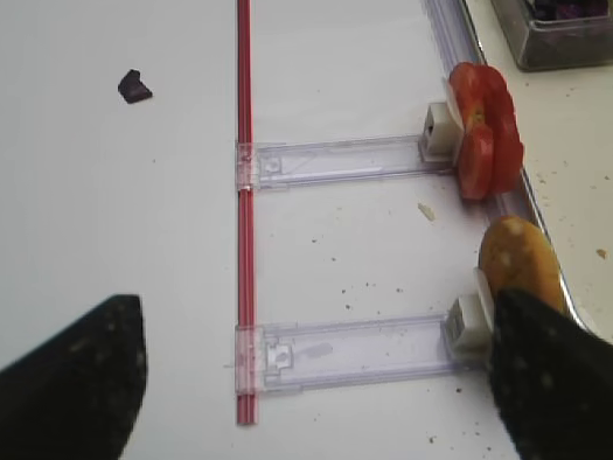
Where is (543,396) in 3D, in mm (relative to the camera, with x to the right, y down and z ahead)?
(40, 28, 99)

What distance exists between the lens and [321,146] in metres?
0.408

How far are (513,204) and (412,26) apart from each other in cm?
19.3

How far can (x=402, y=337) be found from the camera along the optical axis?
0.335 meters

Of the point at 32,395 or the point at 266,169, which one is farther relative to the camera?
the point at 266,169

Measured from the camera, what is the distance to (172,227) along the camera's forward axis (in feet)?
1.235

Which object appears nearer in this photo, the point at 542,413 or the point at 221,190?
the point at 542,413

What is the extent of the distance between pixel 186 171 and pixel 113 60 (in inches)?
5.23

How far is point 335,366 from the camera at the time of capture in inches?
12.92

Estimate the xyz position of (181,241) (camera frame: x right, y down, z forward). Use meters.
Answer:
(-0.081, 0.007, 0.372)

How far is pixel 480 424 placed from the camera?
0.310 metres

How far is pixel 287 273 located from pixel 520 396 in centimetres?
25.6

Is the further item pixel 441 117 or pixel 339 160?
pixel 339 160

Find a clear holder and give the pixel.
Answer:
(343,160)

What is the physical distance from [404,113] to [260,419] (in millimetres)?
239

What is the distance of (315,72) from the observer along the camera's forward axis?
44.5cm

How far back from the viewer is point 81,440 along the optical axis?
0.310 ft

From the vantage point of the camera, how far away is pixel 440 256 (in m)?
0.362
